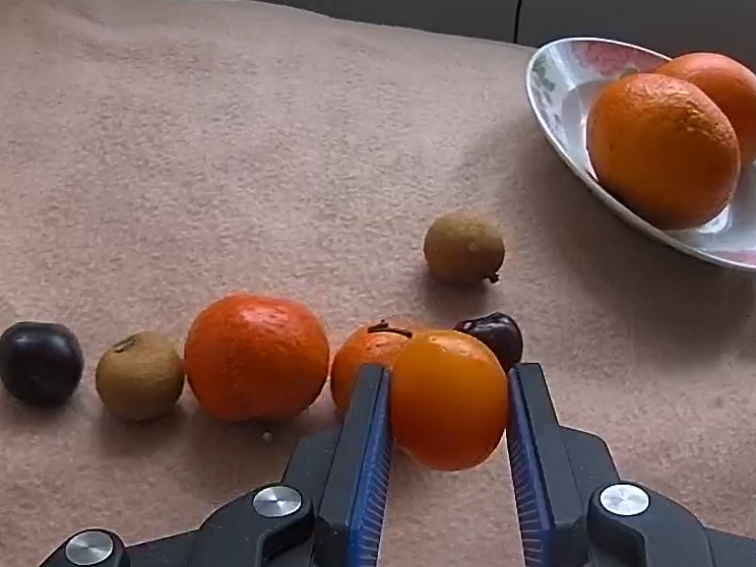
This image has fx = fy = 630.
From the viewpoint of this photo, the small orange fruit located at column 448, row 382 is 10.9 cm away.
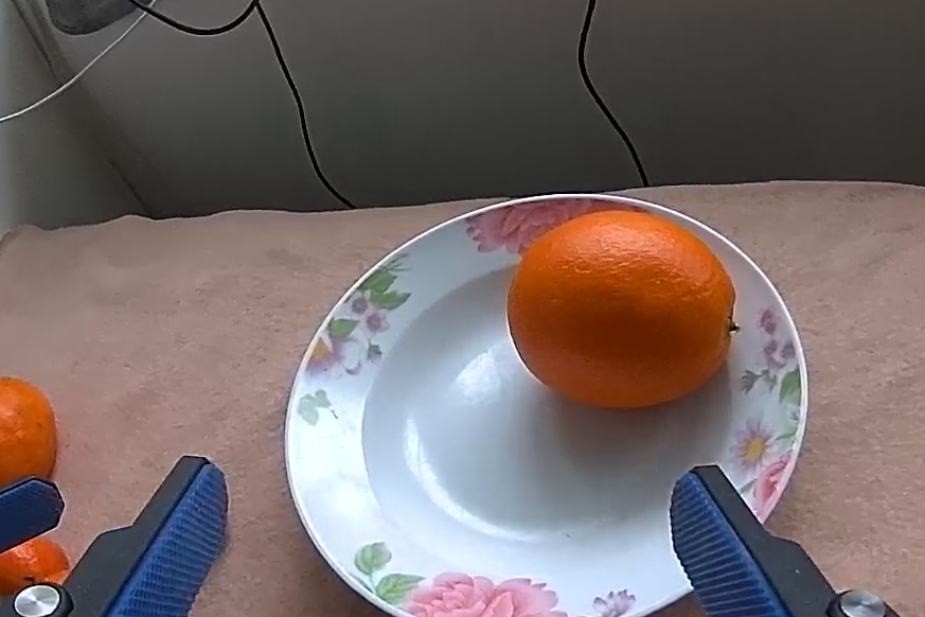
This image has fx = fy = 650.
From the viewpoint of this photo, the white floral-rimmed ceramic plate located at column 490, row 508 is 21.6 cm away.
